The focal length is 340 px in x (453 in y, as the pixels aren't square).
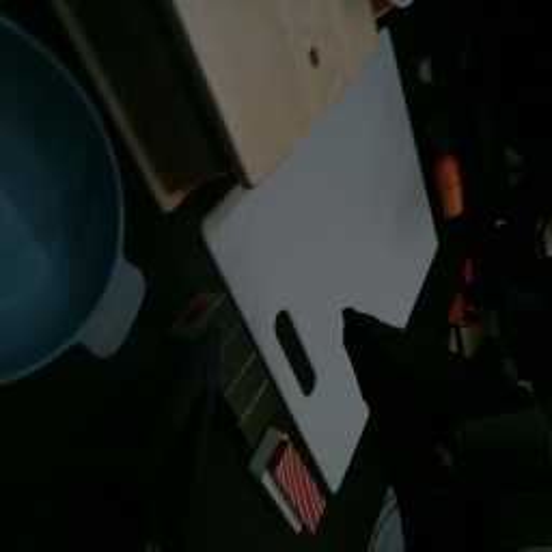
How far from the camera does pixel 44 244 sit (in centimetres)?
16.8

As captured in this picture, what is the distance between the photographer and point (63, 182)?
168 mm

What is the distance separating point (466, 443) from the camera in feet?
0.234

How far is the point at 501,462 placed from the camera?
0.072 m

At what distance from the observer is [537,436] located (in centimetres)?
7.2

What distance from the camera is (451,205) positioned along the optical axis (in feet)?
1.665

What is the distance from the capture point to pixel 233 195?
260 millimetres
